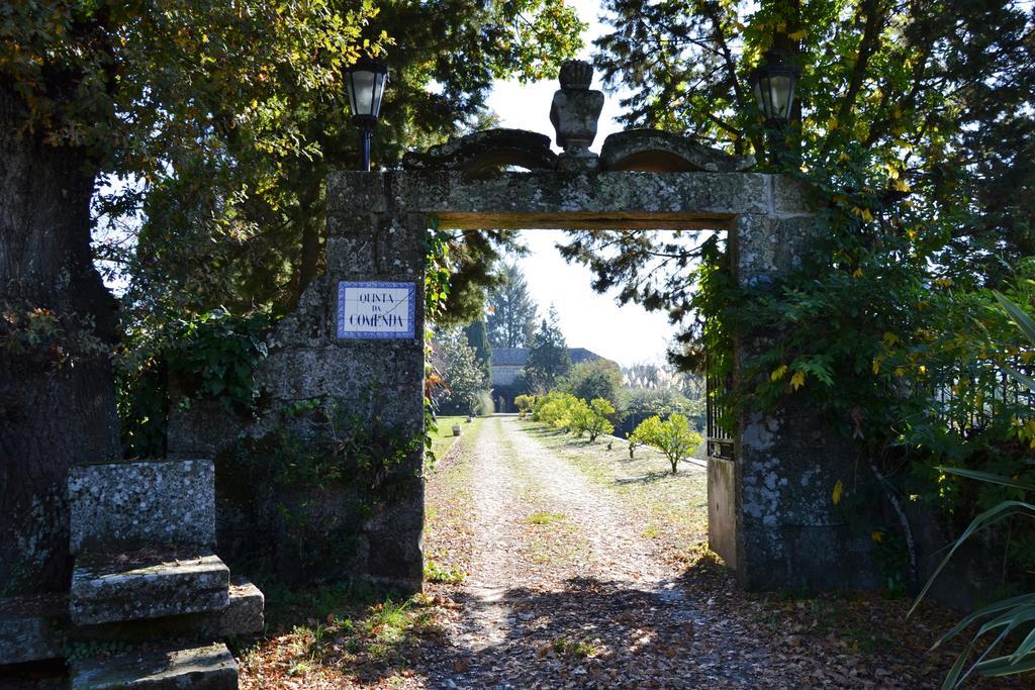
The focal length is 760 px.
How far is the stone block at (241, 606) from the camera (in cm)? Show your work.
Edge pixels: (242, 581), (242, 636)
Actual span ≈ 28.2 cm
Span in pixels = 636 − 581 = 55 px
Depth = focal length × actual span / span in pixels = 760 × 28.2 / 55 = 389.7 cm
